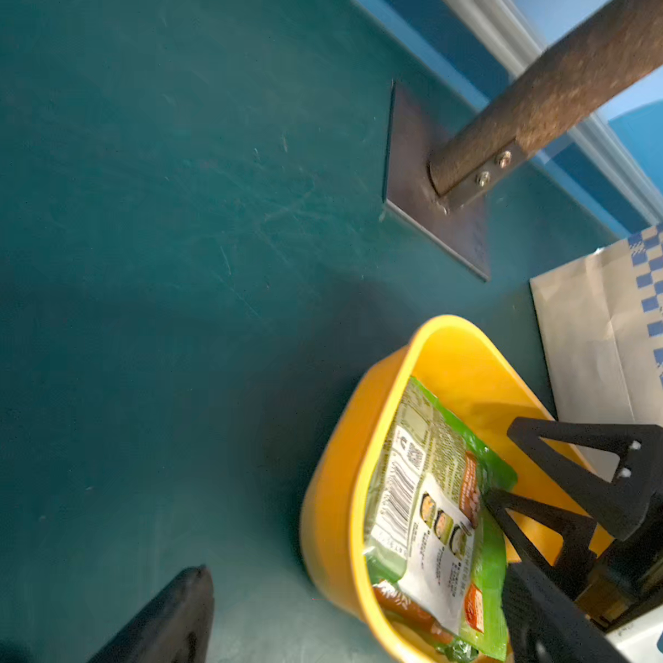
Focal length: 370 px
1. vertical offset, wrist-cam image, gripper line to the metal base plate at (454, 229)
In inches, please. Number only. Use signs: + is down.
-1.2
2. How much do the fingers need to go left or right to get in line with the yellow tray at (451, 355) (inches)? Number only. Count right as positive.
+2.1
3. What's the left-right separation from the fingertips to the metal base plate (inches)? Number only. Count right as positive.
+3.3
